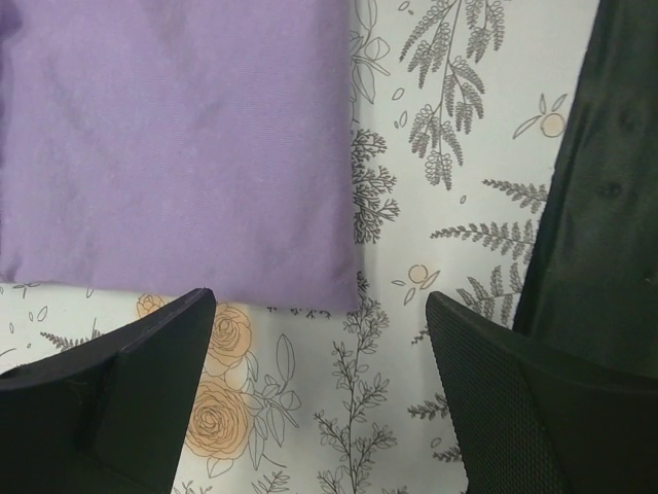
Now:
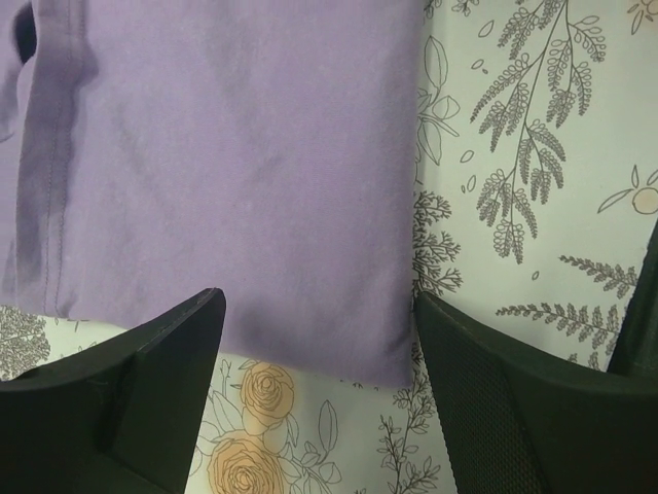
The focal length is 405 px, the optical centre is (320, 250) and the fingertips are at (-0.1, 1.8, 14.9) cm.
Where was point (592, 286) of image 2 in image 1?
[511, 205]
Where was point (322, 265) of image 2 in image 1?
[268, 202]
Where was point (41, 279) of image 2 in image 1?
out of view
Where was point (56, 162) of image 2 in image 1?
out of view
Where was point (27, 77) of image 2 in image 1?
out of view
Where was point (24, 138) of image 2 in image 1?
out of view
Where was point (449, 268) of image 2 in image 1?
[387, 199]
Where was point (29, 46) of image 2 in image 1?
out of view
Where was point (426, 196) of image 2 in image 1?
[363, 133]
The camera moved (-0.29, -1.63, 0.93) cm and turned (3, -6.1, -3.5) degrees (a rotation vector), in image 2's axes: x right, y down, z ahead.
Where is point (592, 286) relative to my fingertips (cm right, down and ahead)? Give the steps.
Same point in image 1: (511, 205)
Lens distortion: small
Without the rotation = (511, 205) rotated by (-3, 6.1, 3.5) degrees = (568, 238)
Disparity in y = 238 - 286 = -48 px
Pixels from centre = 238 - 250 = -12 px
Depth = (focal length * move down - pixels from centre * move ahead) / disparity = (405 * (-1.63) - (-12) * 0.93) / (-48) = (-660.15 - (-11.16)) / (-48) = -648.99 / (-48) = 13.5 cm
Right of the camera = (x - centre x) * depth / focal length = (592 - 320) * 13.5 / 405 = 9.1 cm
Down from the camera = (y - centre y) * depth / focal length = (286 - 250) * 13.5 / 405 = 1.2 cm
Offset = (right, down, depth) - fingertips = (9.1, 1.2, 13.5) - (-0.1, 1.8, 14.9) = (9.2, -0.6, -1.4) cm
Would closing now pinch that exact spot? no
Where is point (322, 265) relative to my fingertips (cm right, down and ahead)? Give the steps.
Same point in image 1: (268, 202)
Lens distortion: small
Without the rotation = (268, 202) rotated by (-3, 6.1, 3.5) degrees = (314, 222)
Disparity in y = 222 - 265 = -43 px
Pixels from centre = 222 - 250 = -28 px
Depth = (focal length * move down - pixels from centre * move ahead) / disparity = (405 * (-1.63) - (-28) * 0.93) / (-43) = (-660.15 - (-26.04)) / (-43) = -634.11 / (-43) = 14.7 cm
Right of the camera = (x - centre x) * depth / focal length = (322 - 320) * 14.7 / 405 = 0.1 cm
Down from the camera = (y - centre y) * depth / focal length = (265 - 250) * 14.7 / 405 = 0.5 cm
Offset = (right, down, depth) - fingertips = (0.1, 0.5, 14.7) - (-0.1, 1.8, 14.9) = (0.2, -1.3, -0.2) cm
Would closing now pinch that exact spot? maybe
